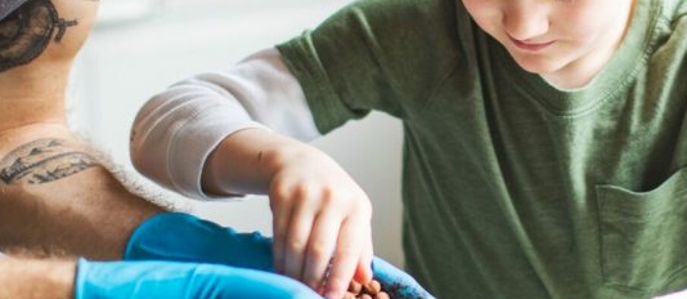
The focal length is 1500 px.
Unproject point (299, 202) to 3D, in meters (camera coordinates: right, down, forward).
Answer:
(-0.03, 0.04, 1.21)

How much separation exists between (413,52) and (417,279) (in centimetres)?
26

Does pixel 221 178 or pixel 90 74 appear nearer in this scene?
pixel 221 178

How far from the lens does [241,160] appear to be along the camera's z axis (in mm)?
1302

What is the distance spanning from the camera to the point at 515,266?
4.73ft

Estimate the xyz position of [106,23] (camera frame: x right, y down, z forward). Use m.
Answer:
(-0.33, -0.17, 2.11)

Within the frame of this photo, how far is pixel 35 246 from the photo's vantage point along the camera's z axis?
1338 millimetres

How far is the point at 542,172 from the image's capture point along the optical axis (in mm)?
1414

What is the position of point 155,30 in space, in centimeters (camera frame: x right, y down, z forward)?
(-26, -17, 215)

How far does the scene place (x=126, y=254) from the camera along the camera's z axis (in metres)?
1.25

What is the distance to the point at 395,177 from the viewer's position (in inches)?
90.0

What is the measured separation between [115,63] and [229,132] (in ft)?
2.71

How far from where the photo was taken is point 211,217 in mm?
2203

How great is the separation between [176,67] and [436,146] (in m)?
0.76

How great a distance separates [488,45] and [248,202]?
838 mm

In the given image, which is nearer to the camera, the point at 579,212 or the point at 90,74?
the point at 579,212

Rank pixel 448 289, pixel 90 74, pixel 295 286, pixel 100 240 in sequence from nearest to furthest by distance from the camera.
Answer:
pixel 295 286 → pixel 100 240 → pixel 448 289 → pixel 90 74

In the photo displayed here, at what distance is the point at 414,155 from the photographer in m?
1.53

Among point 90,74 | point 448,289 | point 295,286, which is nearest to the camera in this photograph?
point 295,286

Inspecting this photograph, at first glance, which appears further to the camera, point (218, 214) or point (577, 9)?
point (218, 214)

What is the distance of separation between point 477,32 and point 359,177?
2.88 feet

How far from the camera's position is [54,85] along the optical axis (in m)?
1.42

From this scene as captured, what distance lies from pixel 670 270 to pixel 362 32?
0.37 meters
